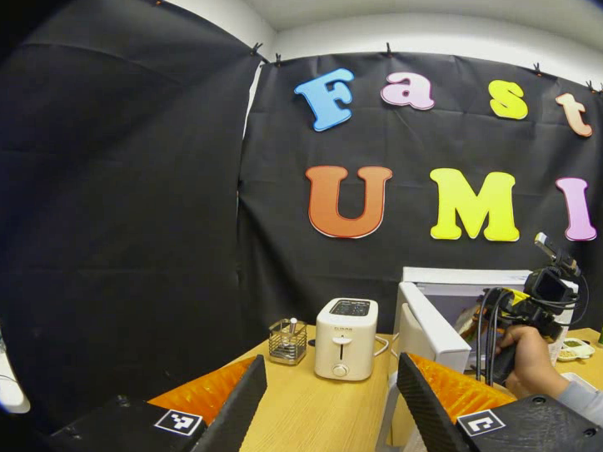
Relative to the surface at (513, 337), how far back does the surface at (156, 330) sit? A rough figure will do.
0.48 m
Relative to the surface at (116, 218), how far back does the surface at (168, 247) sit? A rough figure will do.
0.13 m
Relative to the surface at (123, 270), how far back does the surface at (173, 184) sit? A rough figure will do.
0.14 m
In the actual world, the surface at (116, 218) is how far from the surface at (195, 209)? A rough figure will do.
0.28 m
